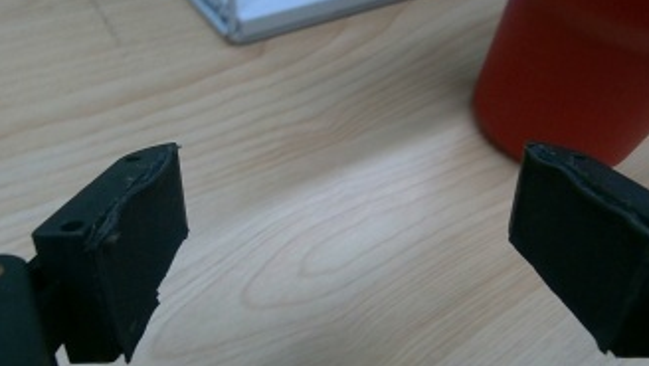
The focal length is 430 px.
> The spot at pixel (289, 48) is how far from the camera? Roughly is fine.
23 centimetres
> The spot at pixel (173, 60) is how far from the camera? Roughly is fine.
22 centimetres
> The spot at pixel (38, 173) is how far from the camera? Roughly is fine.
17 centimetres
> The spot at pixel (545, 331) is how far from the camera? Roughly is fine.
14 centimetres
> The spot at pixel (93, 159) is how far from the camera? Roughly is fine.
17 centimetres
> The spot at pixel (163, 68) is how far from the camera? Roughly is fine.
21 centimetres
